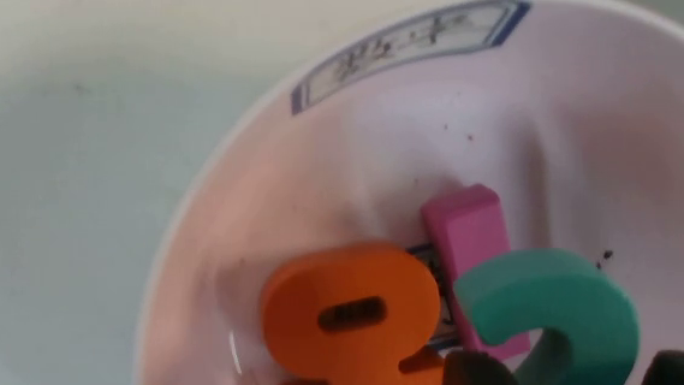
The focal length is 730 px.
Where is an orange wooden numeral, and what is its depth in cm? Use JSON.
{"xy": [348, 337], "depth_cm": 15.2}
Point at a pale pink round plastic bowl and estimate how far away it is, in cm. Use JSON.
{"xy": [275, 175], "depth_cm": 15.4}
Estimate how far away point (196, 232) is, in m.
0.133
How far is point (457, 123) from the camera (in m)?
0.155
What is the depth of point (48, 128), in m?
0.152
